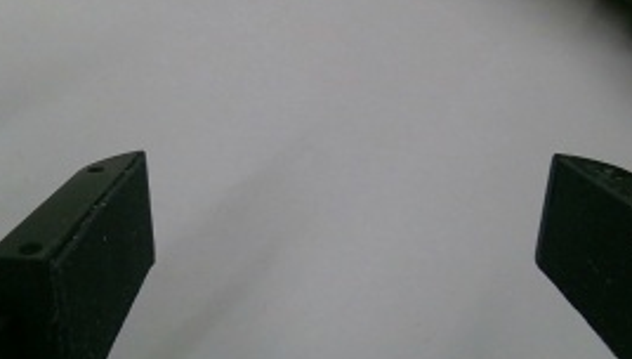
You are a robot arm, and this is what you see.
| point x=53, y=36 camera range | 7 inches |
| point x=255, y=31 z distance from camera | 9 inches |
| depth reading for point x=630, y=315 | 3 inches |
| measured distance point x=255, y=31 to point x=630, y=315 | 7 inches |
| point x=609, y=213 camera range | 3 inches |
